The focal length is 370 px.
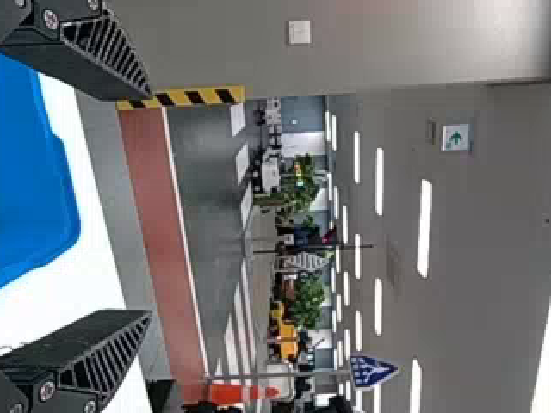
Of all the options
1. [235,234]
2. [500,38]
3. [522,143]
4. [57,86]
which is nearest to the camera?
[57,86]

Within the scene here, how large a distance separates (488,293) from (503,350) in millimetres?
469

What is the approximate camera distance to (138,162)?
266.9 cm

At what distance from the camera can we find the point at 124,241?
92.46 inches

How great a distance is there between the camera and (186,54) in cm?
222.3

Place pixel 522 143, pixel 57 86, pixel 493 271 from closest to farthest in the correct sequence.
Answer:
pixel 57 86 → pixel 522 143 → pixel 493 271

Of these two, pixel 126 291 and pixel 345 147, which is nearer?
pixel 126 291

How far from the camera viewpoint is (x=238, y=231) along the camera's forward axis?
678.9cm

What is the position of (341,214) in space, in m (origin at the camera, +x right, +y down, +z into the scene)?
(1.582, 0.185, 8.829)

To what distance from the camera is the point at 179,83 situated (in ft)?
7.449

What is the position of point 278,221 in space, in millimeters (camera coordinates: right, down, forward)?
(74, 371, 9456)

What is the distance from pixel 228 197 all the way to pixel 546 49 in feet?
15.268

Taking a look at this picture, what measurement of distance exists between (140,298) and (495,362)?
297.4 centimetres

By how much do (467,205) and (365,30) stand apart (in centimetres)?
210.9

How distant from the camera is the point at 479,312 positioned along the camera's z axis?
133.53 inches

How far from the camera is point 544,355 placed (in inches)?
94.60

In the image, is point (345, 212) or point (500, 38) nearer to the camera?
point (500, 38)

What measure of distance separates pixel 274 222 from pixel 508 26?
7715mm

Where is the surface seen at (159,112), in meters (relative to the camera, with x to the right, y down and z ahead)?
(-0.978, -0.793, 3.171)

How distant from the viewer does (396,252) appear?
20.021 feet

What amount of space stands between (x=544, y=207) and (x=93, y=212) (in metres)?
2.687

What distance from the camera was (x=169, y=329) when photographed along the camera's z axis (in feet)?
9.889

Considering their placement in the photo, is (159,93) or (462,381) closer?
(159,93)
